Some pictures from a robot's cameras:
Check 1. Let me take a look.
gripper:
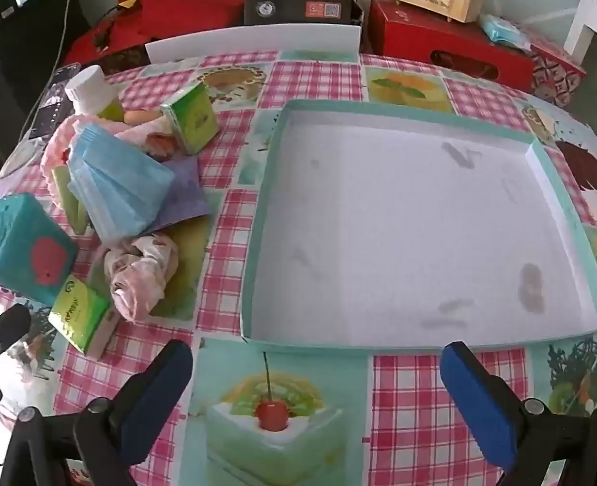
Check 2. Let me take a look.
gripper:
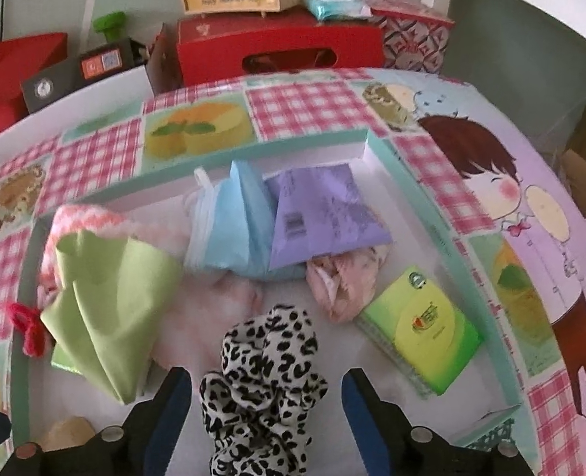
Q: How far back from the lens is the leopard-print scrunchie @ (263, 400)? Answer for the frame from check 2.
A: 121 mm
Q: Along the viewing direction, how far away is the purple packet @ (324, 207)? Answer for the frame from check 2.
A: 171 mm
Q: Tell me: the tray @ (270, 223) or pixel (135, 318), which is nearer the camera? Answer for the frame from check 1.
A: pixel (135, 318)
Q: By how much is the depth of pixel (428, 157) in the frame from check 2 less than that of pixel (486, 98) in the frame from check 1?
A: 55 mm
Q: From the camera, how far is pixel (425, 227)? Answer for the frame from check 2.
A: 198 mm
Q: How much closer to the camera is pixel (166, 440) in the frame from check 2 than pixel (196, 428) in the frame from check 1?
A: 79 mm
